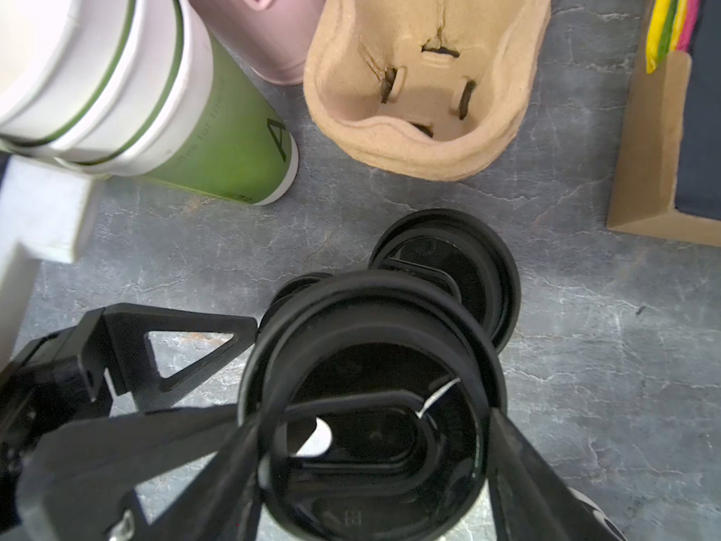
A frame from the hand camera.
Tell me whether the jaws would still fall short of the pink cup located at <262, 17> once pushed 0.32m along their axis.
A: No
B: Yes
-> A
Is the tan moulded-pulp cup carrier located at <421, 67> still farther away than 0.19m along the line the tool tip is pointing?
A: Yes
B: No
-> B
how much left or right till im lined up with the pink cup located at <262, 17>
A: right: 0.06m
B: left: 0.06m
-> B
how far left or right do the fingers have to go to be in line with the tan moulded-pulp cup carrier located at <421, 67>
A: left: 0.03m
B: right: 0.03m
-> B
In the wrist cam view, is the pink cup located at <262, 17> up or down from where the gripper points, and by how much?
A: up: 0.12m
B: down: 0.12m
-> A
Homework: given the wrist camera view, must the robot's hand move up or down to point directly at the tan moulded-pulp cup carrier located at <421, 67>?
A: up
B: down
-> A
